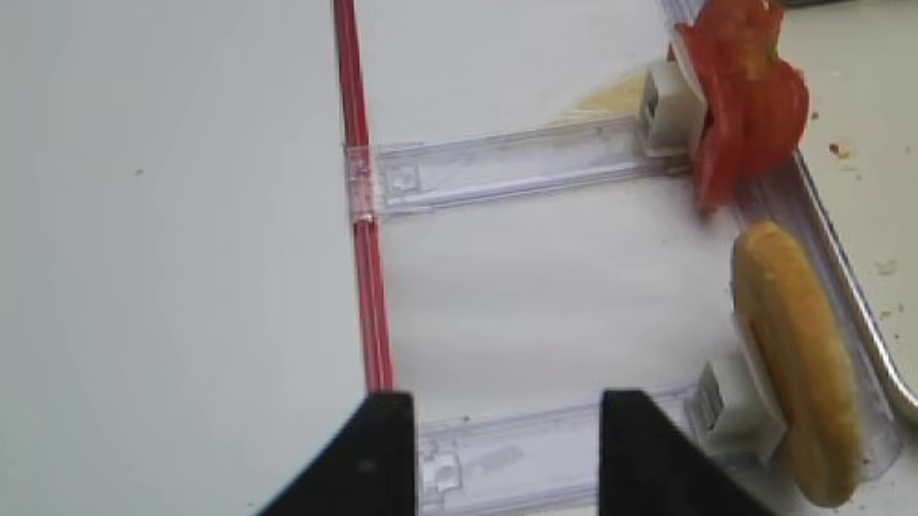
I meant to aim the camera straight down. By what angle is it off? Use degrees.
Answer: 32 degrees
